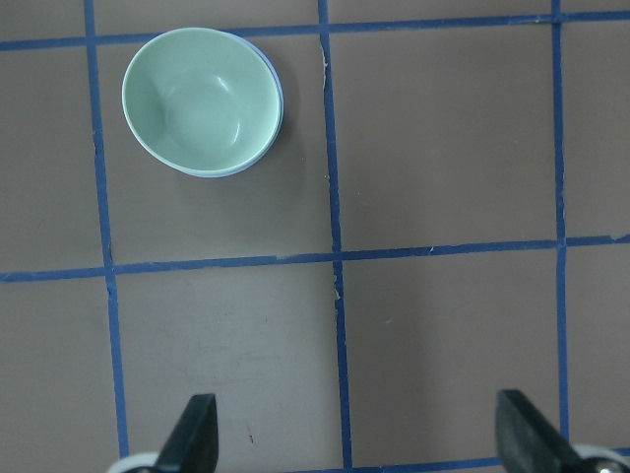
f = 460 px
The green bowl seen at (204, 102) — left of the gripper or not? Yep.
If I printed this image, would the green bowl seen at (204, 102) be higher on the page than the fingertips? Yep.
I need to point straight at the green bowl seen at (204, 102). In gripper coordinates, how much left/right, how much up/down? 13 centimeters left, 16 centimeters up.
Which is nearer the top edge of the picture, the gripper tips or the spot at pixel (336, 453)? The gripper tips.
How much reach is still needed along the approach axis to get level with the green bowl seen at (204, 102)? 33 centimeters forward.
